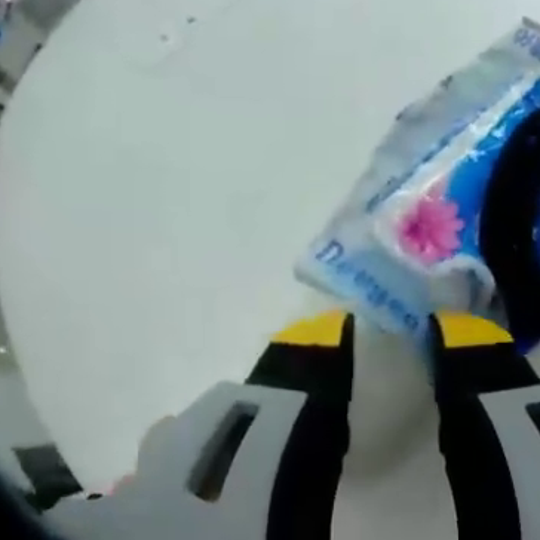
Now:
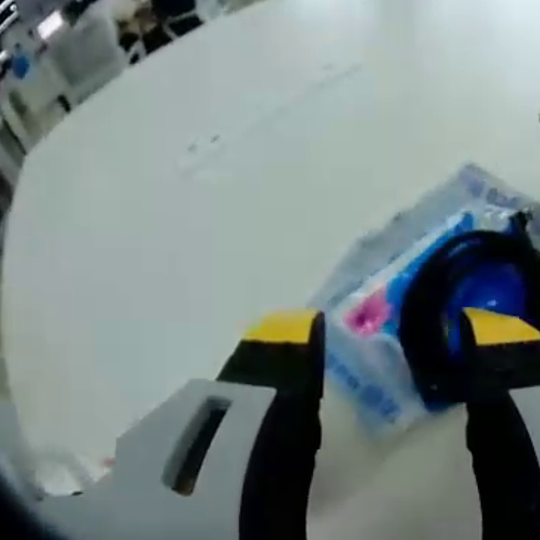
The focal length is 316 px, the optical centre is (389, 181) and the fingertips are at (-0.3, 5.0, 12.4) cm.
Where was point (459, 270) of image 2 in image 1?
out of view
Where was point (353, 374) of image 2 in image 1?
[412, 312]
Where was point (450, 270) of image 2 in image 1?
out of view
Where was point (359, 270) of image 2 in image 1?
[406, 157]
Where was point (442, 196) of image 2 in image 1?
[501, 57]
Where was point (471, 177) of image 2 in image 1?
[532, 35]
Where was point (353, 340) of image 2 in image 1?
[407, 264]
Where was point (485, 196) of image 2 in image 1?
out of view
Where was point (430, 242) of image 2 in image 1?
[499, 115]
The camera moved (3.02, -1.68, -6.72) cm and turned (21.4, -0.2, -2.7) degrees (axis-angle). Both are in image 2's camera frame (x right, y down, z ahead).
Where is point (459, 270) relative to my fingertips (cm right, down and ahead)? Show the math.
Same point in image 1: out of view, so can't triangulate
Depth ≈ 18.6 cm
Right of the camera ≈ 4.3 cm
Down from the camera ≈ 5.5 cm
From the fingertips = (right, down, depth) - fingertips = (4.3, 5.5, 18.6) - (-0.3, 5.0, 12.4) = (4.6, 0.5, 6.2) cm
Between the fingers? no
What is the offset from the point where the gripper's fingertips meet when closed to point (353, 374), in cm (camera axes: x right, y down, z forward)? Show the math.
Same point in image 1: (412, 312)
Lens distortion: too large to triangulate
Depth ≈ 17.0 cm
Right of the camera ≈ -2.2 cm
Down from the camera ≈ 12.1 cm
From the fingertips = (right, down, depth) - fingertips = (-2.2, 12.1, 17.0) - (-0.3, 5.0, 12.4) = (-1.9, 7.1, 4.6) cm
Between the fingers? no
